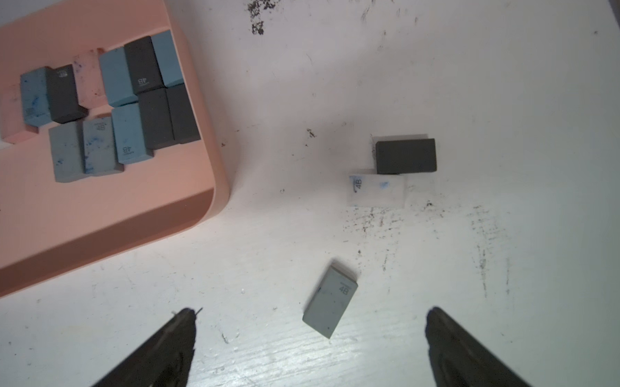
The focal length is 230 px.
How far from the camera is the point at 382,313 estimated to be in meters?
0.188

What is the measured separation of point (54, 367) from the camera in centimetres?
20.2

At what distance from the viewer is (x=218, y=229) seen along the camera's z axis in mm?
200

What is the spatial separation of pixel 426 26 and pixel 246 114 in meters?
0.171

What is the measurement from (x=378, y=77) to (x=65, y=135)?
271 millimetres

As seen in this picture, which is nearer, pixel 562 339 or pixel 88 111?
pixel 562 339

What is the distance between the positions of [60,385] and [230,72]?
0.949 feet

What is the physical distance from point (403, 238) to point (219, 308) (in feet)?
0.531

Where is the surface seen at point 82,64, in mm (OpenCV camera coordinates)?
(-201, -107, 203)

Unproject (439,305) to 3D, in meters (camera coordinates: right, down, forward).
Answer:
(0.103, 0.083, 0.186)

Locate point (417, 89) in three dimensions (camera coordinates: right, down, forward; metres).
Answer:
(0.091, -0.083, 0.196)

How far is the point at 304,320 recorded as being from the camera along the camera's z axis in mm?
184

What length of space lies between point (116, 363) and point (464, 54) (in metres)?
0.382

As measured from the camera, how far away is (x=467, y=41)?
19.5 centimetres

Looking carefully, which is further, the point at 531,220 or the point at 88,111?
the point at 88,111

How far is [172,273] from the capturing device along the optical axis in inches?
7.88

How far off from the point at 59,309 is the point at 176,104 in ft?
0.640

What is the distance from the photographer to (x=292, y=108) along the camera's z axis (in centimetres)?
20.1

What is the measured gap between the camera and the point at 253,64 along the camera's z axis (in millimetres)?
205

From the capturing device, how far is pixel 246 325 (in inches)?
7.65
